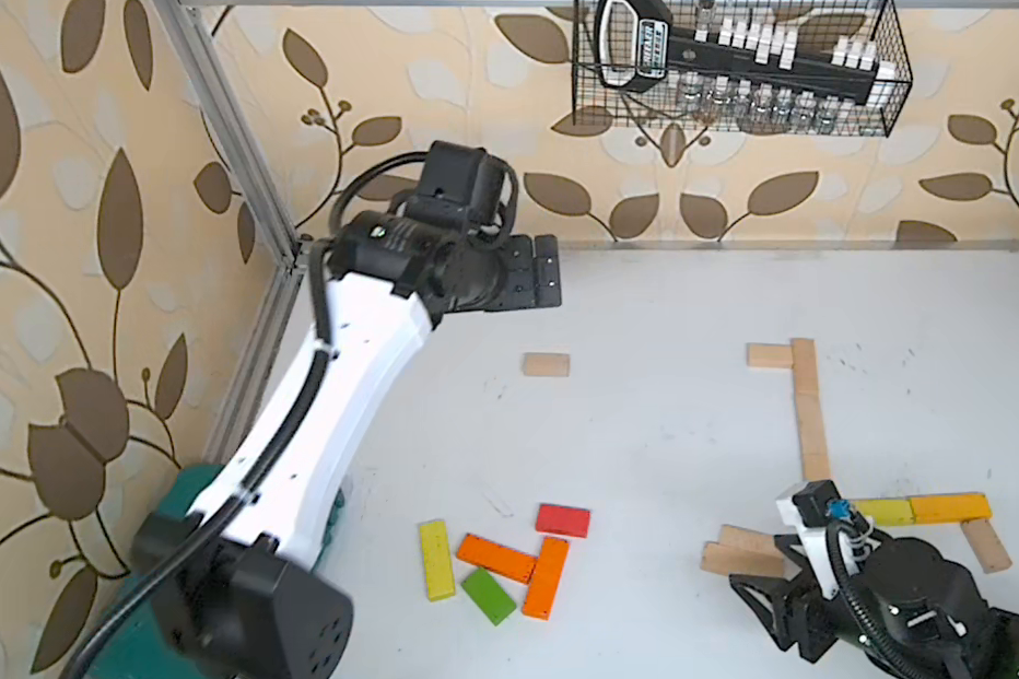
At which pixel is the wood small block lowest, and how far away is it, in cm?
(983, 538), 92.5 cm
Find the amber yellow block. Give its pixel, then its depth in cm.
(936, 507), 93.7 cm
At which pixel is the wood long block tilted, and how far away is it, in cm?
(806, 379), 107.2 cm
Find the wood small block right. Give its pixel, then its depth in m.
(761, 356), 1.089 m
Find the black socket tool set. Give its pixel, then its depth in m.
(637, 44), 0.874 m
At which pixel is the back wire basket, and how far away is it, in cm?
(865, 9), 93.4 cm
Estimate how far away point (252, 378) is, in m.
1.14
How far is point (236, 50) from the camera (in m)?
1.01
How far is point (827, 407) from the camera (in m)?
1.05
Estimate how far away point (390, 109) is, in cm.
108.6
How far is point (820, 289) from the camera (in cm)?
121.1
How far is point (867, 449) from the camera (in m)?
1.01
